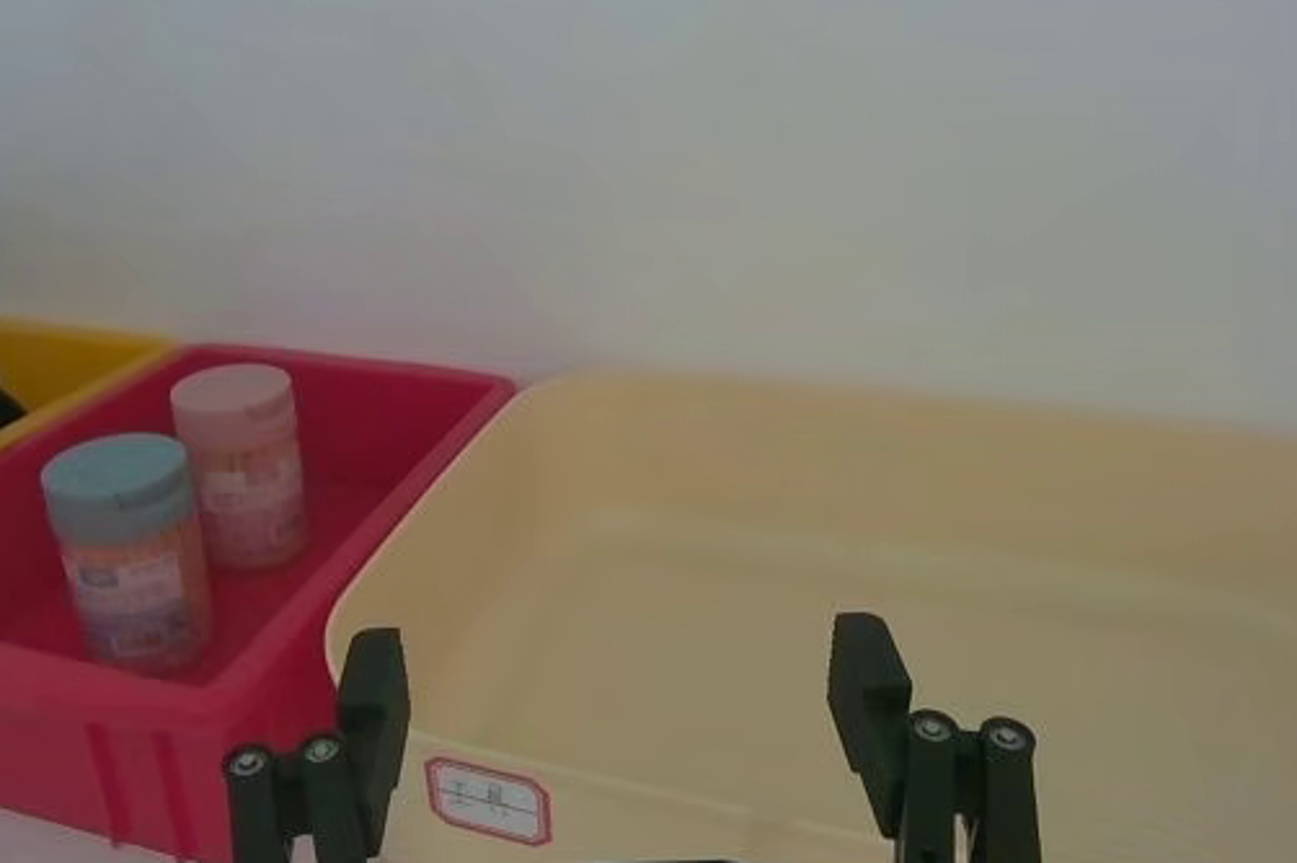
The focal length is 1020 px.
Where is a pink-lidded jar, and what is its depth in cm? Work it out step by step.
Position in the image: (231, 412)
Endpoints: (225, 365), (265, 565)
Span in the image = sqrt((265 - 225)^2 + (565 - 365)^2) = 204 px
Real span ≈ 8.9 cm
Depth = focal length * real span / span in the image = 1020 * 8.9 / 204 = 44.5 cm
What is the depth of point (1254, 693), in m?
0.35
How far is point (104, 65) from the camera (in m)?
0.48
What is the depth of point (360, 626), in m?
0.30
